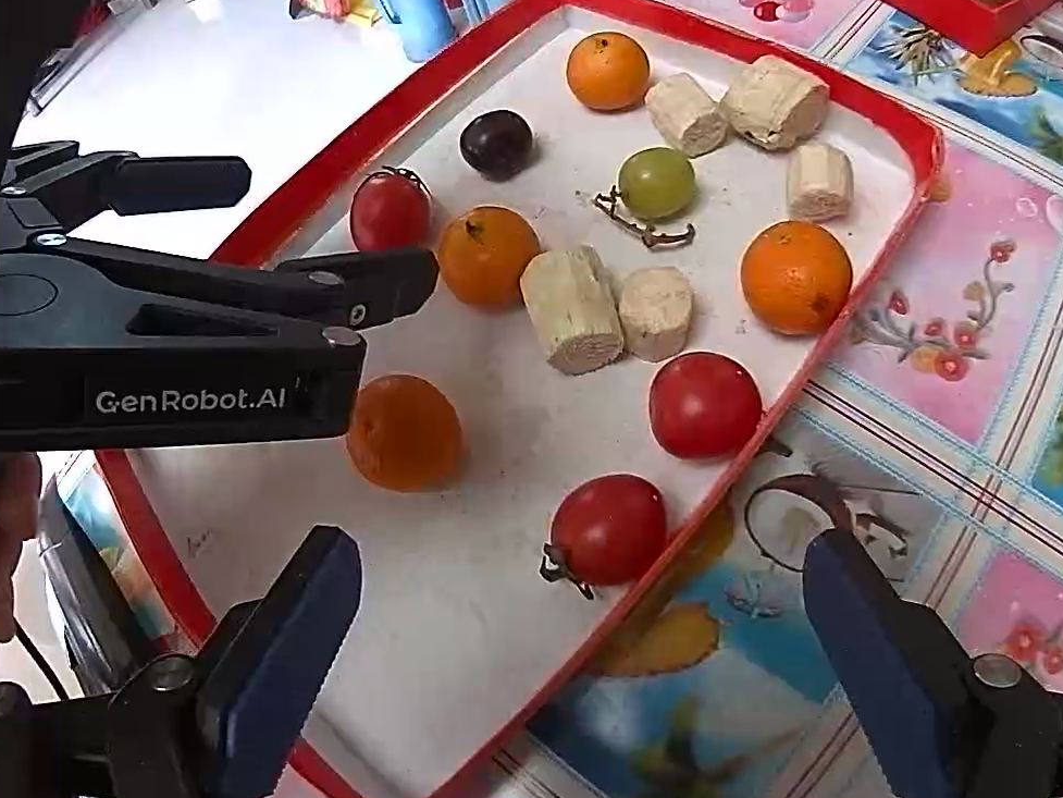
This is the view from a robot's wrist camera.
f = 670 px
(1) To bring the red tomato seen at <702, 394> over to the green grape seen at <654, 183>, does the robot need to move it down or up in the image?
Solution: up
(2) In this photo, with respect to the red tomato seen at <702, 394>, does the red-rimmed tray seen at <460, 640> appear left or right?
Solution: left
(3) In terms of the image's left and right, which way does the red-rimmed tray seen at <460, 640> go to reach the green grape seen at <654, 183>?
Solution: right
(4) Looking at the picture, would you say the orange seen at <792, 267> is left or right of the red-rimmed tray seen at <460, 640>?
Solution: right
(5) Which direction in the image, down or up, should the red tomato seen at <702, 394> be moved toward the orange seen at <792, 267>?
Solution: up
